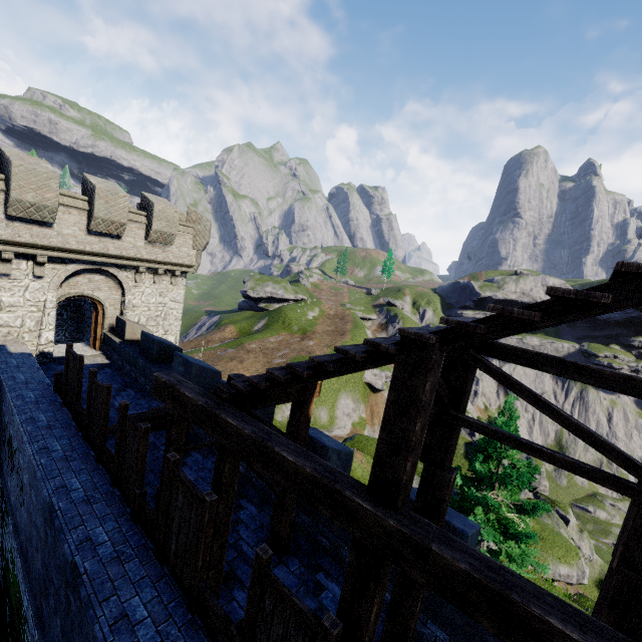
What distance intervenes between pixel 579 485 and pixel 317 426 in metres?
53.4

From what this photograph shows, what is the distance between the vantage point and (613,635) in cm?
219

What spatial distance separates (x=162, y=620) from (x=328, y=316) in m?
57.0

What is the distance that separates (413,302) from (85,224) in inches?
2695

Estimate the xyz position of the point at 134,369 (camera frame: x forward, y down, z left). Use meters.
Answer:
(13.22, 2.00, 7.66)

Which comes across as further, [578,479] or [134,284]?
[578,479]

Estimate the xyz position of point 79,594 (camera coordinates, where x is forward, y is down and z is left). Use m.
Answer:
(4.36, 3.72, 3.28)

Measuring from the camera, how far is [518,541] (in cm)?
1365

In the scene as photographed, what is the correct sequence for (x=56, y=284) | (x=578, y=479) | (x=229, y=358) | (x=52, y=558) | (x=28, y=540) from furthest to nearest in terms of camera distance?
(x=578, y=479) > (x=229, y=358) > (x=56, y=284) > (x=28, y=540) > (x=52, y=558)

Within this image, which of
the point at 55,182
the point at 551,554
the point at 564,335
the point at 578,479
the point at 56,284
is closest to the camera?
the point at 55,182

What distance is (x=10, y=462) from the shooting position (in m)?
8.34

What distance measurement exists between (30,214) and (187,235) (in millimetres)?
6787

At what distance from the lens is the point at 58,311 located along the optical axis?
20.3m

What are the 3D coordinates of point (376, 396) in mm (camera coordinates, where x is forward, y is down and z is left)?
(42125, 9939, -7306)

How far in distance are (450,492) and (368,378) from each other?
38306 millimetres

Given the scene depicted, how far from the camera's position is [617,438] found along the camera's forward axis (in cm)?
6050

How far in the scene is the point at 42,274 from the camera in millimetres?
12828

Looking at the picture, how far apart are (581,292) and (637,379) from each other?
1.73 m

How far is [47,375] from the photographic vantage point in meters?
12.4

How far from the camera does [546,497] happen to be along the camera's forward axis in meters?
34.8

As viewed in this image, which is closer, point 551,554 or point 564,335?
point 551,554

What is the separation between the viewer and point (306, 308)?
6016cm
